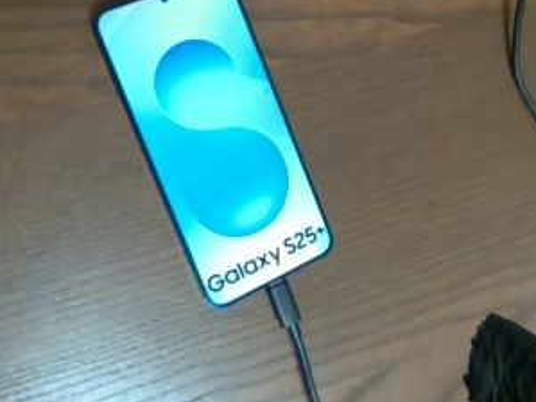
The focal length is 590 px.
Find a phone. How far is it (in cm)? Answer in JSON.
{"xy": [174, 31], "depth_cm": 28.7}
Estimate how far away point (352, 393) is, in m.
0.318
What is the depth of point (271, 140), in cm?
30.0
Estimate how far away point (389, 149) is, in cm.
33.3
